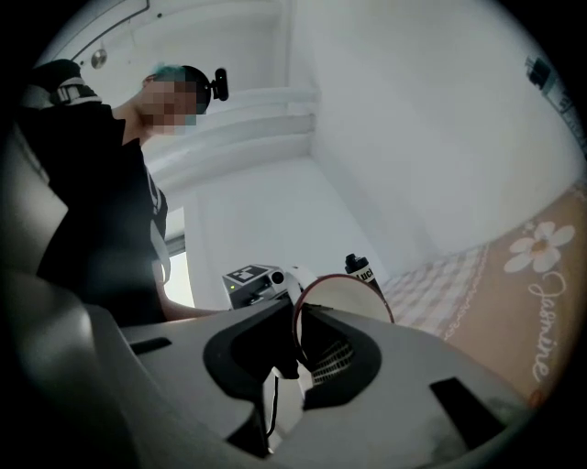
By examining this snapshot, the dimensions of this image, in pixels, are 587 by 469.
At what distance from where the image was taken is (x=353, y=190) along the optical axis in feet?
2.555

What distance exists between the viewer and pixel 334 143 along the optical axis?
0.757m

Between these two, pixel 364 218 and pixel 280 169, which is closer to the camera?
pixel 364 218

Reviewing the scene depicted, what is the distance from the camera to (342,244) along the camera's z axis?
78.3cm

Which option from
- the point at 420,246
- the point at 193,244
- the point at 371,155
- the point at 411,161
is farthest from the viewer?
the point at 193,244

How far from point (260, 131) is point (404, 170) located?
0.869 metres

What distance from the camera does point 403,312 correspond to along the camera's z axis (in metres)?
0.284

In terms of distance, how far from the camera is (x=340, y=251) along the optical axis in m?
0.765

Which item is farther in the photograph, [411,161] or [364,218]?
[364,218]

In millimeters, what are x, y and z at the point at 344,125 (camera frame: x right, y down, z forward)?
(272, -579, 617)

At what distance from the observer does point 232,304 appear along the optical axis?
0.157 meters

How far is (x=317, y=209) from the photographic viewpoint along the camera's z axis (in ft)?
2.840

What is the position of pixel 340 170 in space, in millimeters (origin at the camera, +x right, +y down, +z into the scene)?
(295, -384, 813)

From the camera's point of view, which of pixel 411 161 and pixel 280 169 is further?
pixel 280 169

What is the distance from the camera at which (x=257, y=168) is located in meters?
0.982

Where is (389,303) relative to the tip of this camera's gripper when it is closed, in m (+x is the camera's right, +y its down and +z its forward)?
(0.330, 0.195, 0.276)

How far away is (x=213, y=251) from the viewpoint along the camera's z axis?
2.350ft

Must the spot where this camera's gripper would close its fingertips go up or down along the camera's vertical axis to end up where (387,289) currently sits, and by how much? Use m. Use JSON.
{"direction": "down", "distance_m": 0.200}

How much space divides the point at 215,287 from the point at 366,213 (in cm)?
93.7

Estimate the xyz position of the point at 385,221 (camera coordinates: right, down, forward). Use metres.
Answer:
(0.468, -0.050, 0.631)

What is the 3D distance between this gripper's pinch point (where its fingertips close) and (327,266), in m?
0.665

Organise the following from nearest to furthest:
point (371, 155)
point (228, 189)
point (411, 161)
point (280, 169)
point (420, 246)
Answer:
point (411, 161), point (420, 246), point (371, 155), point (228, 189), point (280, 169)

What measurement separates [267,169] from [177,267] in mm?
962

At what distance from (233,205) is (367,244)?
879mm

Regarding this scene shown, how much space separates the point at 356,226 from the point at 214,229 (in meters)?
0.883

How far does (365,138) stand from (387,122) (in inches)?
5.70

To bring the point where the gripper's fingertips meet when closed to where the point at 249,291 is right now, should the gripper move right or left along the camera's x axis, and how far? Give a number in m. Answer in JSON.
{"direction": "left", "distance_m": 0.055}
